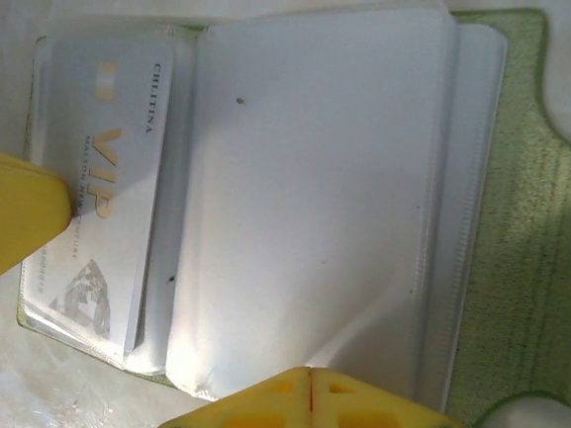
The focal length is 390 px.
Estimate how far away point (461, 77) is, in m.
0.09
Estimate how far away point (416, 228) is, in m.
0.09
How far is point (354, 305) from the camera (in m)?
0.10
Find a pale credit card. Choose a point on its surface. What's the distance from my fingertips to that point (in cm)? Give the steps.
Where the fingertips would meet: pixel (311, 388), depth ≈ 9.3 cm
Pale credit card: pixel (101, 88), depth ≈ 11.4 cm
Forward = object depth − fingertip depth = 11.4 − 9.3 = 2.1 cm
Right of the fingertips ≈ -6.2 cm
Down from the fingertips ≈ -8.1 cm
Distance = √(forward² + right² + down²) = √(2.1² + (-6.2)² + (-8.1)²) = 10.4 cm
